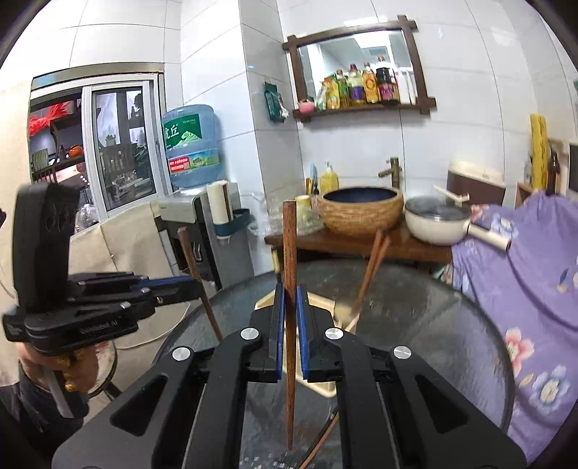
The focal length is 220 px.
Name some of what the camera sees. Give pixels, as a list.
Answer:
- loose chopstick (321, 440)
- water dispenser (191, 152)

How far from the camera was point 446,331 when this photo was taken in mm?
351

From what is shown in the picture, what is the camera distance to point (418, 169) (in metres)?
0.966

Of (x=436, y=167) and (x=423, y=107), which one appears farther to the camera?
(x=436, y=167)

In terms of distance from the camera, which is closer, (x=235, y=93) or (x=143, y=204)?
(x=235, y=93)

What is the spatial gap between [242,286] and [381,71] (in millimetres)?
1088

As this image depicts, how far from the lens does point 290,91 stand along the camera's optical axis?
3.632 ft

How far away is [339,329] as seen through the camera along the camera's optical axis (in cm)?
8.2

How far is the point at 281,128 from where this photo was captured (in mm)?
1071

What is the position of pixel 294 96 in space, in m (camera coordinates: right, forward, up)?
(0.033, 1.124, 0.792)

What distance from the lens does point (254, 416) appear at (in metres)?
0.268

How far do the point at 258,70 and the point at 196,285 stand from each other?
3.533ft

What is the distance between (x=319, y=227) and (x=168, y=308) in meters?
0.944

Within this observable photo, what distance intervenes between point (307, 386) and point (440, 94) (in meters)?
1.266

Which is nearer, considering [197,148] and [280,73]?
[197,148]

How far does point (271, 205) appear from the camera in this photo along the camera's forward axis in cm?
103.4

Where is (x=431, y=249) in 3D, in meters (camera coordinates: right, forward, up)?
(0.508, 0.677, -0.059)

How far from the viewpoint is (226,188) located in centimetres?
87.0
